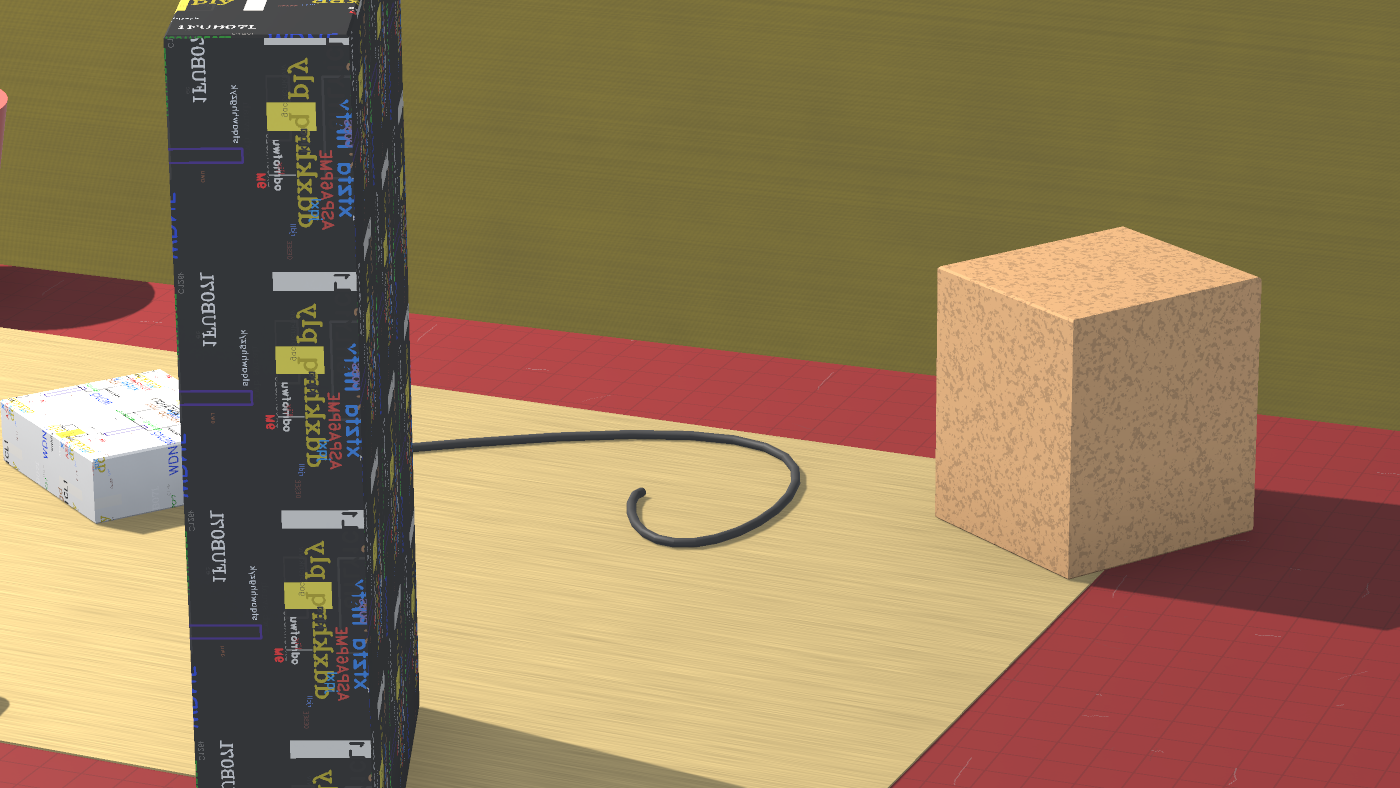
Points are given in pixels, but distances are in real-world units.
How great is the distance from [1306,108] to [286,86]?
84.0 centimetres

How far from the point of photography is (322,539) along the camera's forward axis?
1.39 meters

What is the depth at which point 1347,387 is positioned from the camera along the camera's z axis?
2120mm

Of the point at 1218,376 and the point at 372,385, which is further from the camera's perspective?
the point at 1218,376

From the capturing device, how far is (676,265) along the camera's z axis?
87.63 inches

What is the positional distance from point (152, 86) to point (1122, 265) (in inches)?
27.49

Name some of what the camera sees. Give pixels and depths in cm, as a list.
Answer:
- box (101, 444): 179.4 cm

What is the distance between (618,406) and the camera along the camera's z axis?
1.91 metres

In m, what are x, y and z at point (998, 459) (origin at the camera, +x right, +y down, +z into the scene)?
(0.110, 0.024, 1.747)

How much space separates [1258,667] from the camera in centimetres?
164.8

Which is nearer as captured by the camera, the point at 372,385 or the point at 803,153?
the point at 372,385

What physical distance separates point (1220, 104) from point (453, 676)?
0.60m

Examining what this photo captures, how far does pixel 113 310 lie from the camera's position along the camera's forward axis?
203.6 cm

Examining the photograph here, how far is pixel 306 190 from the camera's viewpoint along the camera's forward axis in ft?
4.43

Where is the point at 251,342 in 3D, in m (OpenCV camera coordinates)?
(-0.129, -0.015, 1.366)

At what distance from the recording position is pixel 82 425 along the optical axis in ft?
5.95

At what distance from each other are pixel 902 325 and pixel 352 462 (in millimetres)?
839
